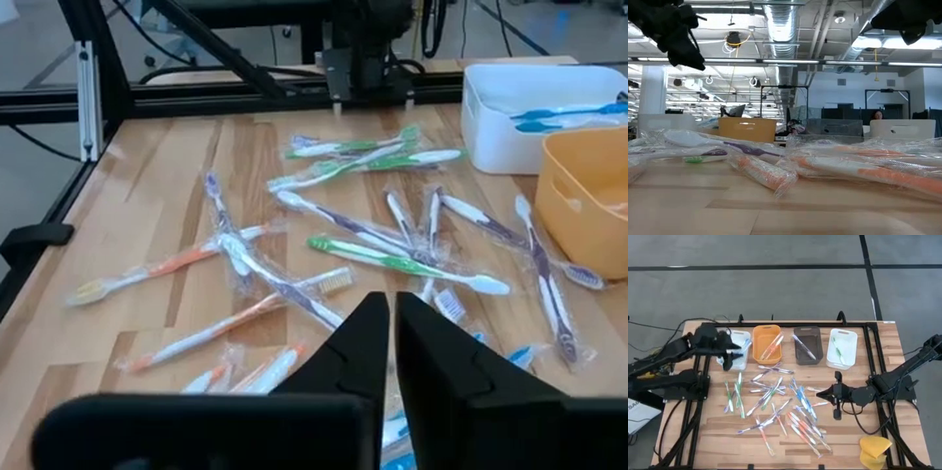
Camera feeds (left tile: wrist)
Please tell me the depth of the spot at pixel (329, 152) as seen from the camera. around 53.0 cm
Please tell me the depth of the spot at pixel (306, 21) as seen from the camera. around 94.3 cm
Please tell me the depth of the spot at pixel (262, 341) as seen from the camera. around 33.4 cm
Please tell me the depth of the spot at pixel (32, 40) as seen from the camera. around 392.7 cm
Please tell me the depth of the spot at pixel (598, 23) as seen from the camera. around 369.0 cm
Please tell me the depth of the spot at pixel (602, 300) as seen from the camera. around 34.0 cm
